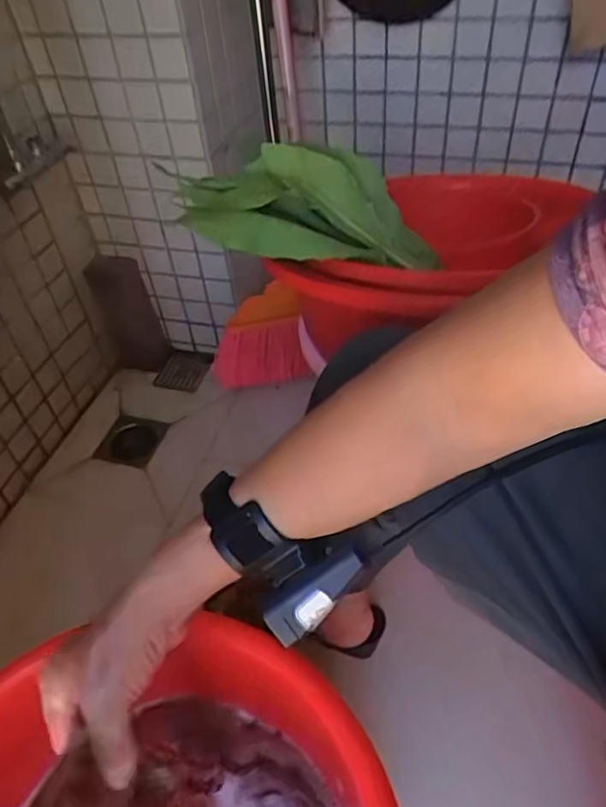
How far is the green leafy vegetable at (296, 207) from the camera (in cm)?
53.0
